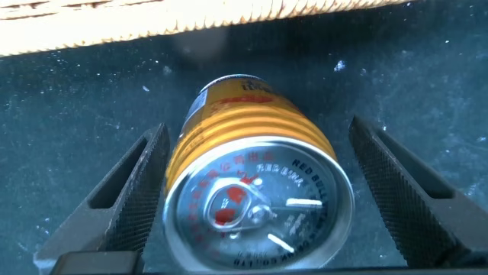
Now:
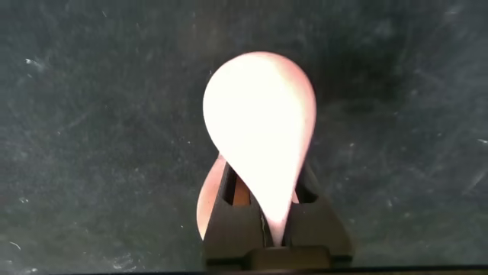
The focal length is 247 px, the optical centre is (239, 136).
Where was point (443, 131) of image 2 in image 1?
[356, 250]
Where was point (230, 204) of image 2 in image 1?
on the gripper
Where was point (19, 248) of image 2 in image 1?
out of view
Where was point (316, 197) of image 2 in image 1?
on the gripper
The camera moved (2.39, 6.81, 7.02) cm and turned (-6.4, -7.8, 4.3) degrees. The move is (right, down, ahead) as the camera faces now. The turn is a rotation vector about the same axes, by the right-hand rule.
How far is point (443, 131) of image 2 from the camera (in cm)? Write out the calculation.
In image 1: (356, 250)
Lens distortion: small
Corrected for the turn = (356, 250) rotated by (6.4, 7.8, -4.3) degrees = (402, 215)
Shift in y = 215 − 131 = 84 px
Pixels from centre = 215 − 136 = 79 px
Depth = (focal length × move down − pixels from centre × move ahead) ÷ shift = (247 × 6.81 − 79 × 7.02) ÷ 84 = (1682.07 − 554.58) ÷ 84 = 1127.49 ÷ 84 = 13.4 cm
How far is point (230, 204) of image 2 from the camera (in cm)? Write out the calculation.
In image 1: it moves with the camera, so can't triangulate
Estimated depth ≈ 7.8 cm
